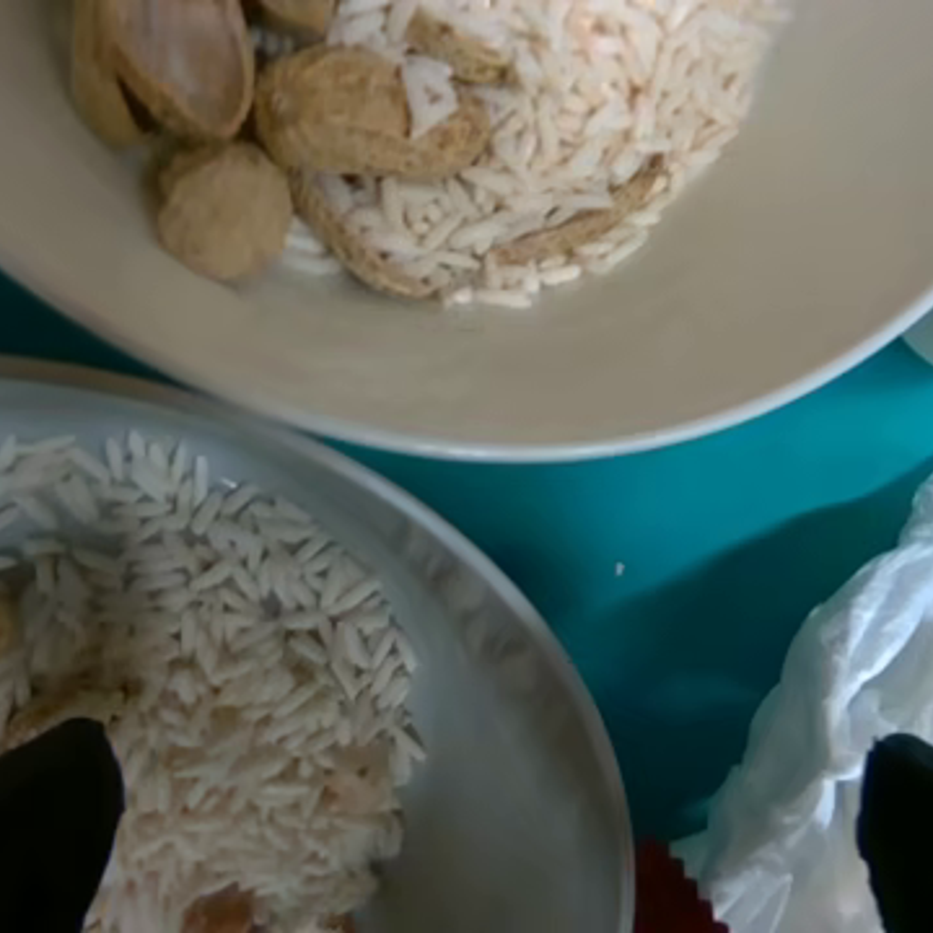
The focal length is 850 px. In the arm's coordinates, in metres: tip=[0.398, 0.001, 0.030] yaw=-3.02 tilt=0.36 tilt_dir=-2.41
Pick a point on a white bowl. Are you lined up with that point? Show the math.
White bowl: pixel (931, 94)
Spot straight below the gripper: (435, 671)
Gap right in the image ≈ 0.049 m
Gap up in the image ≈ 0.074 m
Image right, in the arm's axes = (cos(yaw), sin(yaw)) = (cos(-3.02), sin(-3.02)) = (-0.993, -0.121)
Image up, in the arm's axes = (-sin(yaw), cos(yaw)) = (0.121, -0.993)
Move = gap right · image right + gap up · image up = 0.049 · (-0.993, -0.121) + 0.074 · (0.121, -0.993) = (-0.040, -0.079) m
New position = tip + move = (0.398, 0.001) + (-0.040, -0.079) = (0.358, -0.078) m
Distance to move = √((-0.040)² + (-0.079)²) = 0.089 m
Lined up (within 0.02 m)? 0.089 ≥ 0.02, so no
